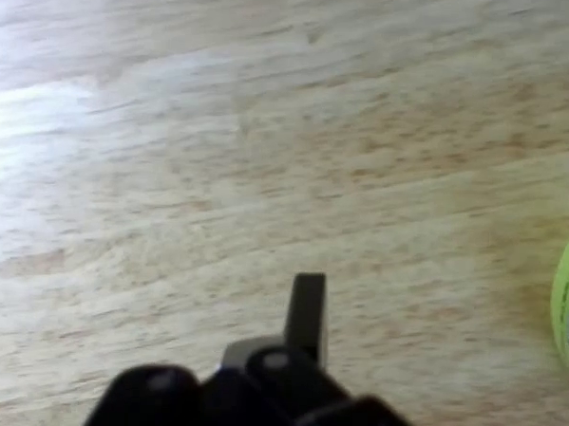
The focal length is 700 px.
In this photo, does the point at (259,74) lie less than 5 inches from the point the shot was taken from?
no
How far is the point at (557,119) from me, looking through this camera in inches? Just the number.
7.8
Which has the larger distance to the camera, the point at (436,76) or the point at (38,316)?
point at (38,316)
